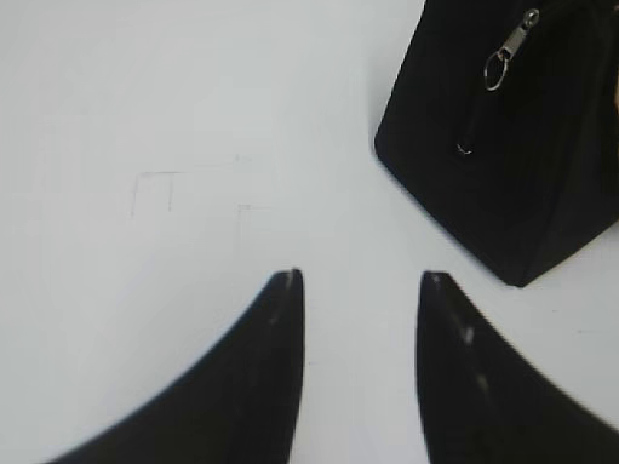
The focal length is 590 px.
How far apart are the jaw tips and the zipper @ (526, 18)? 21.3 cm.
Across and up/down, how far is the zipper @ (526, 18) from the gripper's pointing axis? 8.1 cm right, 3.3 cm up.
